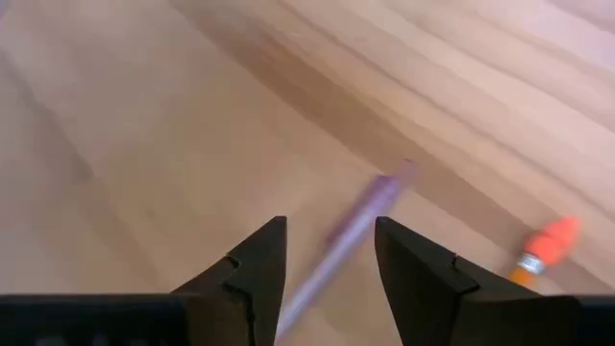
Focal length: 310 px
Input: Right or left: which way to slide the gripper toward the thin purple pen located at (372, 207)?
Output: Right
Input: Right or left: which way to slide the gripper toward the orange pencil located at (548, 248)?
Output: Right
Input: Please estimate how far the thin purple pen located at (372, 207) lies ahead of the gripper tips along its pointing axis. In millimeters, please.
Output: 44 millimeters
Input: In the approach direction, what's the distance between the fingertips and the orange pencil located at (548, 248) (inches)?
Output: 0.6 inches
